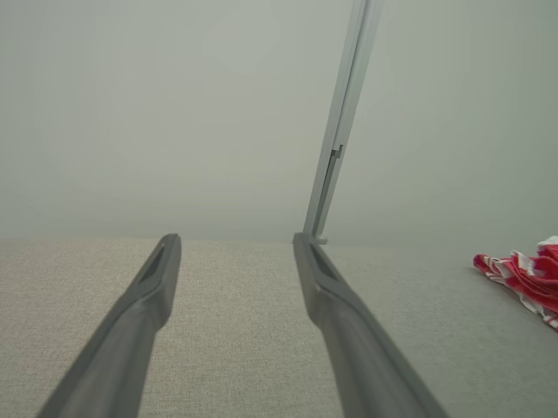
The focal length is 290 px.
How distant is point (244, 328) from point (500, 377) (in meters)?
0.24

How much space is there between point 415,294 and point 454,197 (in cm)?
60.8

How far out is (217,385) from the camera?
21.9 cm

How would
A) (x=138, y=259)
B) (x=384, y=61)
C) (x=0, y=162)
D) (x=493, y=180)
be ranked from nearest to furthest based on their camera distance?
(x=138, y=259)
(x=0, y=162)
(x=384, y=61)
(x=493, y=180)

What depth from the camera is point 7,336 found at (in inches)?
8.61

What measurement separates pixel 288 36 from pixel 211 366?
628mm

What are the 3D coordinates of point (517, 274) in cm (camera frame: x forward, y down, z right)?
(42.8, 9.1, 32.6)

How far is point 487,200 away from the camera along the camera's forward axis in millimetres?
911

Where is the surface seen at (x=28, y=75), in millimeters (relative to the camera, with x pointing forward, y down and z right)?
(478, -258, -481)

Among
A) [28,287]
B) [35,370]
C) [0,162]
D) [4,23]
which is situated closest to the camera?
[35,370]

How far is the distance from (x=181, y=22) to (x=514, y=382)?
712 millimetres

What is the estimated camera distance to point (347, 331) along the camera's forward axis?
0.07 meters

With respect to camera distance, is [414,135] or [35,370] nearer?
[35,370]

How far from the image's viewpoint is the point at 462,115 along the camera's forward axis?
2.596 feet

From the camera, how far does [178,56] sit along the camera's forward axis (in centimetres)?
55.4

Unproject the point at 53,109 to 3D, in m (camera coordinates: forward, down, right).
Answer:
(0.515, -0.202, -0.454)

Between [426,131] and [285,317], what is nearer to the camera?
[285,317]

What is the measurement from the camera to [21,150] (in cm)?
52.6

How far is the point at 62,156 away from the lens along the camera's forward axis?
556mm

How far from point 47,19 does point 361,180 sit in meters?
0.78

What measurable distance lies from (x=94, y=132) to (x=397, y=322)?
2.072ft

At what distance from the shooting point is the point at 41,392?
18.4cm

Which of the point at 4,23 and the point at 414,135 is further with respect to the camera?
the point at 414,135
